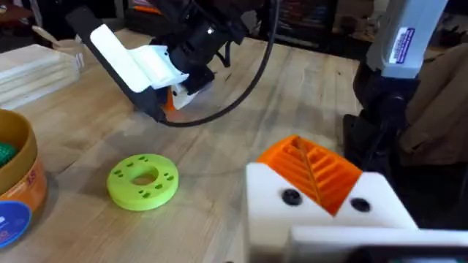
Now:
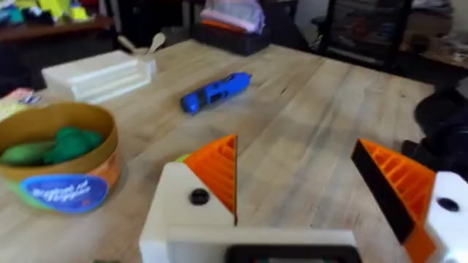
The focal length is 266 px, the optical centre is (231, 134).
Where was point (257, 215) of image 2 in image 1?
[213, 213]
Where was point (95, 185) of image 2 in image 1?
[10, 212]
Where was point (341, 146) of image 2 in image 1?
[288, 126]
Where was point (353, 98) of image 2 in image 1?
[296, 79]
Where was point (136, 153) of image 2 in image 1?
[66, 163]
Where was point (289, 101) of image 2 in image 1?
[234, 88]
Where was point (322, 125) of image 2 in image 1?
[270, 109]
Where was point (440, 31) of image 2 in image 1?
[365, 13]
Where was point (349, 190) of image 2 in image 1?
hidden
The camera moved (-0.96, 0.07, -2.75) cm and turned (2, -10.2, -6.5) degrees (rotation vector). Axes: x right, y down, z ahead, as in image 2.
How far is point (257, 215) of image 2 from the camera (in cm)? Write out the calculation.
Same point in image 1: (213, 213)
Lens distortion: small
Without the rotation = (213, 213) rotated by (-2, 10.2, 6.5) degrees = (251, 223)
Parallax in y = 223 - 215 = 8 px, too small to triangulate
Depth by eye ≈ 36.3 cm
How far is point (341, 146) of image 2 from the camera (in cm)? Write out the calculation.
Same point in image 1: (288, 126)
Lens distortion: small
Without the rotation = (288, 126) rotated by (-2, 10.2, 6.5) degrees = (340, 145)
Parallax in x = 340 - 341 = -1 px, too small to triangulate
Depth by eye ≈ 50.9 cm
